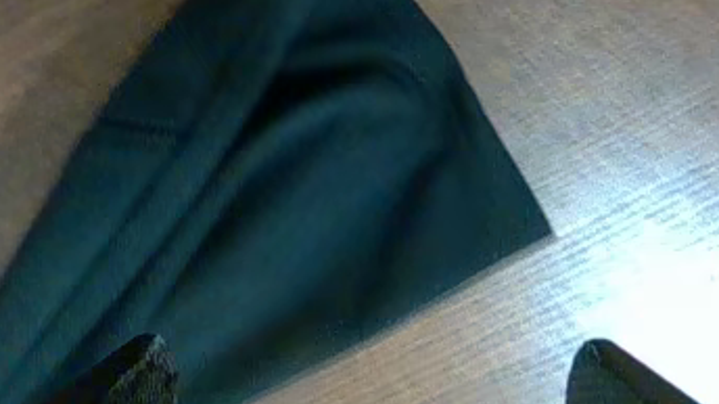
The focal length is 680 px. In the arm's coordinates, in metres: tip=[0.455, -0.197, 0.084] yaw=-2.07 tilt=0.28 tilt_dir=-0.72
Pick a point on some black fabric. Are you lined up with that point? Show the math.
Black fabric: at (289, 191)
Going straight down, the gripper lands at: (350, 200)
Error right in the picture ≈ -0.016 m
Error up in the picture ≈ 0.003 m
Picture right, in the arm's axes = (cos(yaw), sin(yaw)) = (cos(-2.07), sin(-2.07)) = (-0.479, -0.878)
Picture up, in the arm's axes = (-sin(yaw), cos(yaw)) = (0.878, -0.479)
Move = error right × picture right + error up × picture up = -0.016 × (-0.479, -0.878) + 0.003 × (0.878, -0.479) = (0.010, 0.013) m
Target = tip + move = (0.455, -0.197) + (0.010, 0.013) = (0.465, -0.184) m
Distance to move = √(0.010² + 0.013²) = 0.016 m
Lined up (within 0.02 m)? 0.016 < 0.02, so yes
